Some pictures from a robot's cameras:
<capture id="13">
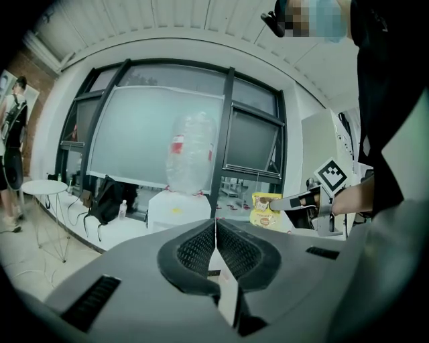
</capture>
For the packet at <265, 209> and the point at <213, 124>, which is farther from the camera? point at <213, 124>
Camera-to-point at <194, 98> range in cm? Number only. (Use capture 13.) 114.3
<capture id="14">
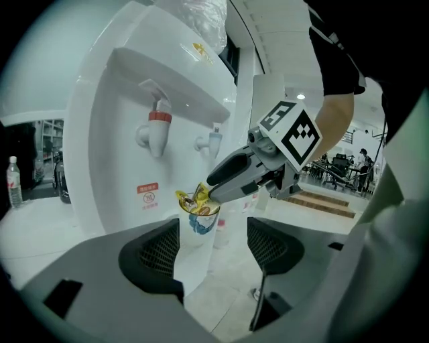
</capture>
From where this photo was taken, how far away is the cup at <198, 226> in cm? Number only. 16.8
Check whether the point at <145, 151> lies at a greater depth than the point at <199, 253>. No
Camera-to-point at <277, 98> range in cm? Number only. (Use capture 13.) 147.4
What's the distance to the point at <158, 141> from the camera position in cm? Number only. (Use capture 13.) 105.2
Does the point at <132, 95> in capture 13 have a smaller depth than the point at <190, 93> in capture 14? No
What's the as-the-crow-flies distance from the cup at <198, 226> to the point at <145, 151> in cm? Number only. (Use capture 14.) 15.4
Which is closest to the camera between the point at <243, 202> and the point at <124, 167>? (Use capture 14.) point at <124, 167>
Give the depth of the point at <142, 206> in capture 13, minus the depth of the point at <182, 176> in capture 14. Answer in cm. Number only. 82.5
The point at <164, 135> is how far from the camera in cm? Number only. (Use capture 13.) 106.5
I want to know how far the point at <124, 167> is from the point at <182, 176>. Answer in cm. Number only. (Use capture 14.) 11.1
